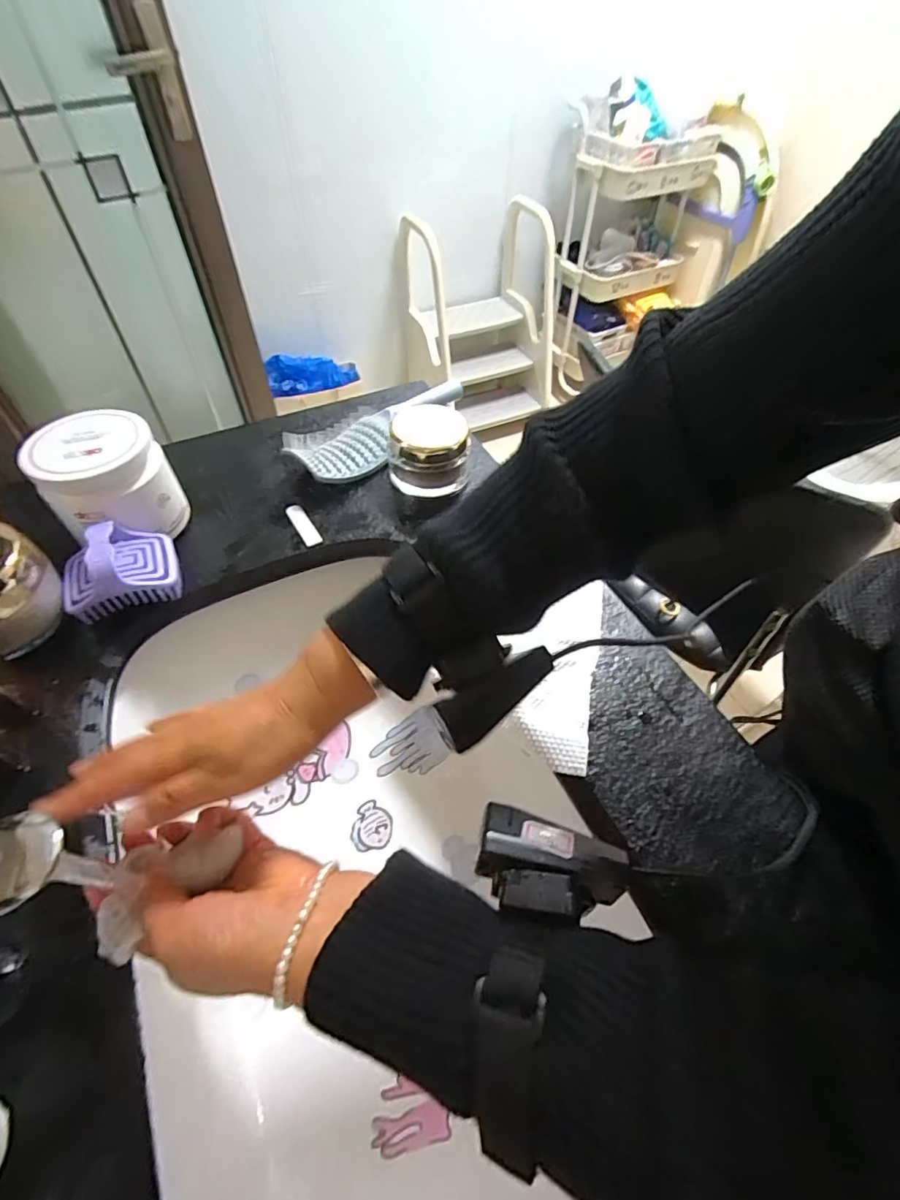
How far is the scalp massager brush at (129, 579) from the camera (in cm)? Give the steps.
Edge pixels: (63, 574), (182, 574)
True size across the line of sight ≈ 10.3 cm
Apparent size = 182 - 63 = 119 px
Focal length ≈ 520 px
Depth = focal length * true size / apparent size = 520 * 10.3 / 119 = 45.0 cm
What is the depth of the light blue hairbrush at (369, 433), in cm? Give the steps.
Edge pixels: (283, 453), (463, 394)
True size across the line of sight ≈ 22.2 cm
Apparent size = sqrt((463 - 283)^2 + (453 - 394)^2) = 189 px
Depth = focal length * true size / apparent size = 520 * 22.2 / 189 = 61.1 cm
